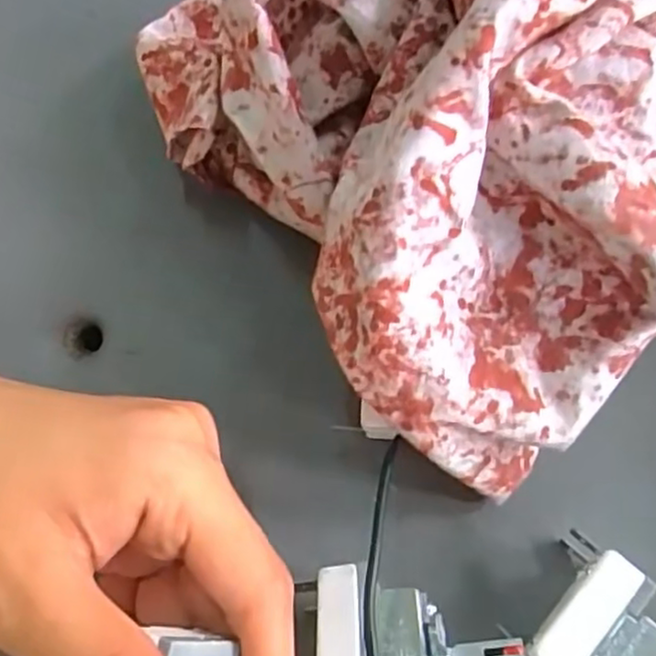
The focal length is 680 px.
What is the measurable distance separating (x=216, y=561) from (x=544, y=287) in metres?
0.113

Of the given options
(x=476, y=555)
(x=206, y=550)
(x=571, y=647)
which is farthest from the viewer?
(x=476, y=555)

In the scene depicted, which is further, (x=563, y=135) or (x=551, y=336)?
(x=551, y=336)

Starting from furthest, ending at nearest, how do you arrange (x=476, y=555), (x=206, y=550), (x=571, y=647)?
(x=476, y=555), (x=571, y=647), (x=206, y=550)

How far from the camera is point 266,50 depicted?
7.60 inches

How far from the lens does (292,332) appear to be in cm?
22.7

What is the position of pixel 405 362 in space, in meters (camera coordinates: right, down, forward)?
(0.019, 0.009, 0.171)

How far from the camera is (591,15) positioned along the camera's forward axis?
0.159 m

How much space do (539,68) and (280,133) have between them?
0.076 meters

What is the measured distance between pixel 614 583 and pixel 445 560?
48 millimetres

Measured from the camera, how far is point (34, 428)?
0.535 feet

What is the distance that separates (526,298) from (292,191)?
7.6 centimetres

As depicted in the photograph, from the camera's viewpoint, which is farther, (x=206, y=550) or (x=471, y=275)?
(x=471, y=275)

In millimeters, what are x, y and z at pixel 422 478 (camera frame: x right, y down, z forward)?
(30, 48, 218)

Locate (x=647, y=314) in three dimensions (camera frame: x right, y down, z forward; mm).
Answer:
(88, -4, 186)

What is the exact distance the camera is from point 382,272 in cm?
16.5

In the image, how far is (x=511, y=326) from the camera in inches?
7.42

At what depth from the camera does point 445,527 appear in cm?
21.4

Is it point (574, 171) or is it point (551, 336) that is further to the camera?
point (551, 336)

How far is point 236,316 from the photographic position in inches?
9.09

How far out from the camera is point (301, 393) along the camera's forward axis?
0.733ft

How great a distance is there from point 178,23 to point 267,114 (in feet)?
0.239

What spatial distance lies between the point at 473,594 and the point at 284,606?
71 mm
